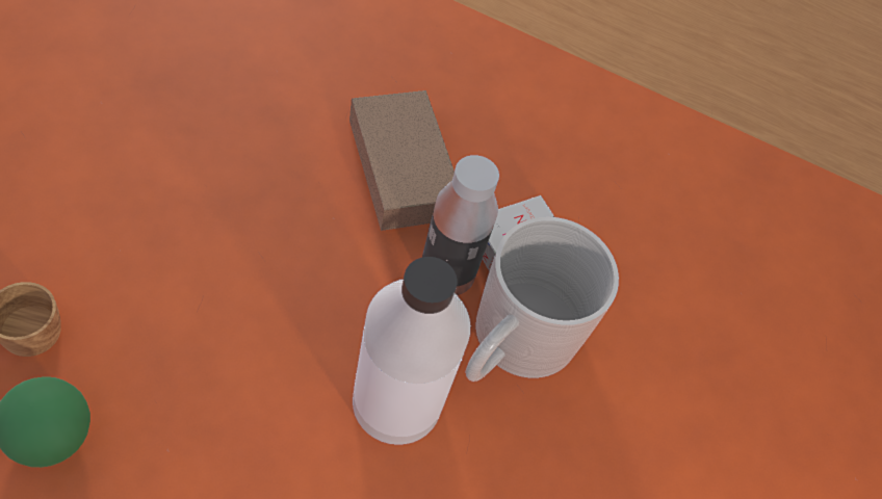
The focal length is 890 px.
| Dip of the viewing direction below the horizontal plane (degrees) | 56° |
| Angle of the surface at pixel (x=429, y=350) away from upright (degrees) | 29° |
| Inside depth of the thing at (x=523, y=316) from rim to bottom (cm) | 8.4 cm |
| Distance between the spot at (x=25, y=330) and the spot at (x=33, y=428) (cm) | 10.9 cm |
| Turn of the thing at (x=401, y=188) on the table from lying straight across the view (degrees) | 74° |
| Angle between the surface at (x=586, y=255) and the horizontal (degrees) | 89° |
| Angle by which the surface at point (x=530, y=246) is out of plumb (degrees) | 2° |
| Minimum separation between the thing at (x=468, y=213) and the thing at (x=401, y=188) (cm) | 2.4 cm |
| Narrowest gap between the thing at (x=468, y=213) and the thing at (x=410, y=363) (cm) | 6.4 cm |
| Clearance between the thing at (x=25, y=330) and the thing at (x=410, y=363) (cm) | 20.8 cm |
